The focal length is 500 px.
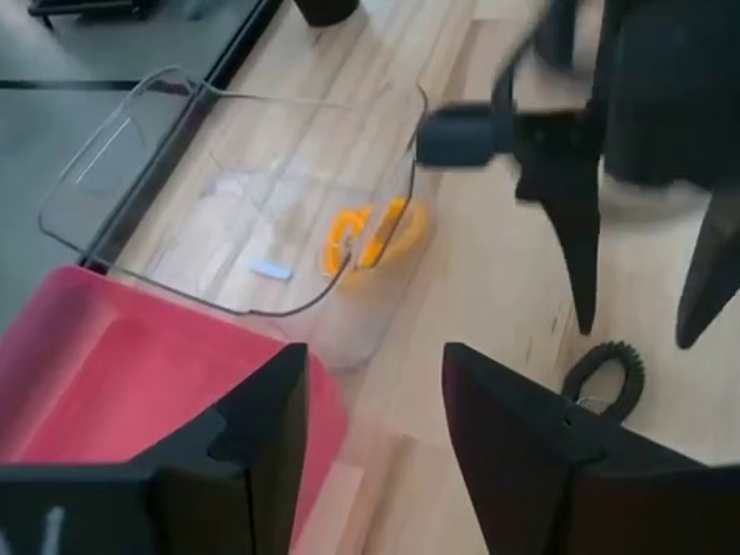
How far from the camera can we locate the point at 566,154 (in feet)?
0.635

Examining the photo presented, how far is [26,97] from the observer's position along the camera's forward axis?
257.7 centimetres

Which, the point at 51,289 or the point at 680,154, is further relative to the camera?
the point at 51,289

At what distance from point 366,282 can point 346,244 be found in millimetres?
35

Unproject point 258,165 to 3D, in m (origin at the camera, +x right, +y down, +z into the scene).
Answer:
(-0.105, -0.105, 0.463)

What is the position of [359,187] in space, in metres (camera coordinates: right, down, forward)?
(-0.009, -0.075, 0.417)

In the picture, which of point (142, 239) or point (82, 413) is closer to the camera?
point (82, 413)

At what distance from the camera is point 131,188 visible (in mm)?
444

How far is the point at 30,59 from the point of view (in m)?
2.936

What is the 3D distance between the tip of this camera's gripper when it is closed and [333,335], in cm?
24.1

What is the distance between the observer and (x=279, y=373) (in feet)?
0.288

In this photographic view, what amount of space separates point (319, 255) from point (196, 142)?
22.0cm

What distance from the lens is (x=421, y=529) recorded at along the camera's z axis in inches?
10.72

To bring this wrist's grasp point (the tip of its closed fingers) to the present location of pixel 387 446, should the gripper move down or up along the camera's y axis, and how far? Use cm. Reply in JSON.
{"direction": "down", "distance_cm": 8.1}

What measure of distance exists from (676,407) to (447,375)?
9.23 inches

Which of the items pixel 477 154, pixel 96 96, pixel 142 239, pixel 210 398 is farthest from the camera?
pixel 96 96

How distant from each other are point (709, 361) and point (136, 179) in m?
0.455

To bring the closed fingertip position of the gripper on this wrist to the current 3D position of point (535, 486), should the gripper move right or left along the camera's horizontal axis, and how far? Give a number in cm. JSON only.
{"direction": "right", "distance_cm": 2.0}

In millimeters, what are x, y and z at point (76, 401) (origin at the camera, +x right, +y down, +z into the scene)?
(-231, 98, 374)

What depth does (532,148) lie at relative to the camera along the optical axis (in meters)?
0.196

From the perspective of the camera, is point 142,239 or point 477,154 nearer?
point 477,154

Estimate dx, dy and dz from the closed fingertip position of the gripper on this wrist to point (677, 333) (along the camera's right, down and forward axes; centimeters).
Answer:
(12.8, 0.4, 11.0)

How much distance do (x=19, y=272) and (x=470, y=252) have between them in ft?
6.638

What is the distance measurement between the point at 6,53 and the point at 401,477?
3.954 m

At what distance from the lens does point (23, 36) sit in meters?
3.126

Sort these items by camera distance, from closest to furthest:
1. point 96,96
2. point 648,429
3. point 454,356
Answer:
point 454,356, point 648,429, point 96,96

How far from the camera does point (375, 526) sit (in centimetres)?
27.8
